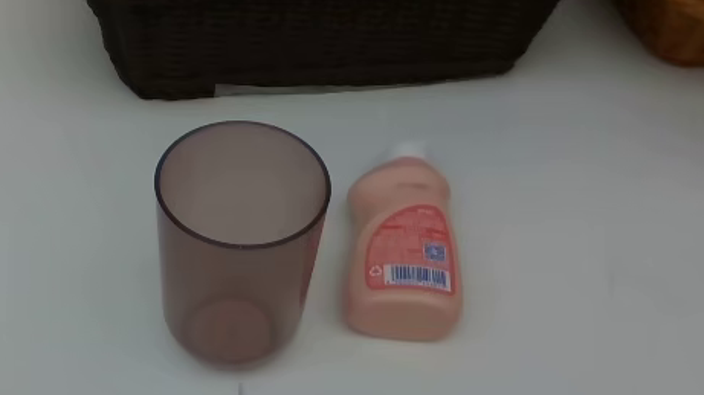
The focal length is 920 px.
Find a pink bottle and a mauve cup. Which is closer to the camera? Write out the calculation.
Pink bottle: at (403, 290), depth ≈ 41.5 cm
Mauve cup: at (242, 186), depth ≈ 37.6 cm
Compare the depths: 37.6 < 41.5
Answer: mauve cup
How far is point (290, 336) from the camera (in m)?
0.42
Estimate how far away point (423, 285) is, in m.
0.42
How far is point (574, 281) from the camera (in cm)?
46.3
